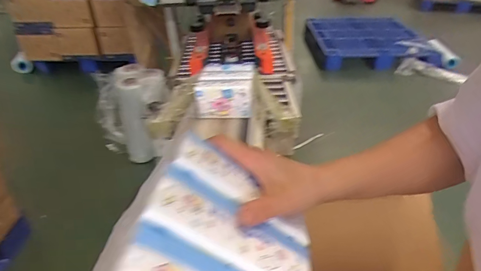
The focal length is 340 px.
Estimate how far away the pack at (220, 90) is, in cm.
91.5
